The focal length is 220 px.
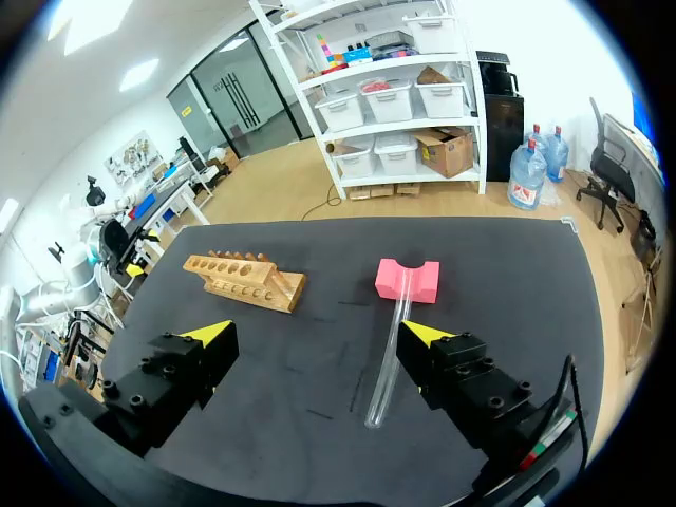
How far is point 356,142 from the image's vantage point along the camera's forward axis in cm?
160.5

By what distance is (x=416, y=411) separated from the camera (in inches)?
7.14

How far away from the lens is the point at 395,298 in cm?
28.8

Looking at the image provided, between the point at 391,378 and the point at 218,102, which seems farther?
the point at 218,102

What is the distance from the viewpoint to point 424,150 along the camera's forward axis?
136.3 cm

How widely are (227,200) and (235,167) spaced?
130.8cm

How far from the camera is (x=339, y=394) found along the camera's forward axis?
22.7 cm

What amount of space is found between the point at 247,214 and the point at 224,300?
6.774 ft

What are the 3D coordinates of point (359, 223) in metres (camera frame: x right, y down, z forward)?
(0.067, -0.043, 0.423)

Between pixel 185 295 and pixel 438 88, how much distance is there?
1463mm

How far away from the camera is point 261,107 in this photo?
3112mm

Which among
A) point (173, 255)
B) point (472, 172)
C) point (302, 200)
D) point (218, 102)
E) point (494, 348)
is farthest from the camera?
point (218, 102)

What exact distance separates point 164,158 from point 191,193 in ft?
5.527

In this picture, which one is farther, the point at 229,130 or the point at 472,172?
the point at 229,130

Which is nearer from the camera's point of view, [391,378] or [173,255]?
[391,378]

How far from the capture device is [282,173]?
2710mm

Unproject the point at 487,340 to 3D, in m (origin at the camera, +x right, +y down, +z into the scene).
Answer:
(0.198, 0.115, 0.200)

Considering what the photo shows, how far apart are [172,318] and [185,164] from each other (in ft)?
10.976

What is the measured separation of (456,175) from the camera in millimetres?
1312

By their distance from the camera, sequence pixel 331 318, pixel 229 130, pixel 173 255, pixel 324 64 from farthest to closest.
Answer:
pixel 229 130 → pixel 324 64 → pixel 173 255 → pixel 331 318

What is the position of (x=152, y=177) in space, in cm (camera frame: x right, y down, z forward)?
(-371.6, -147.5, 361.5)

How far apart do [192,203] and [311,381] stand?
1934 millimetres

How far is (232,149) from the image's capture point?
153.96 inches
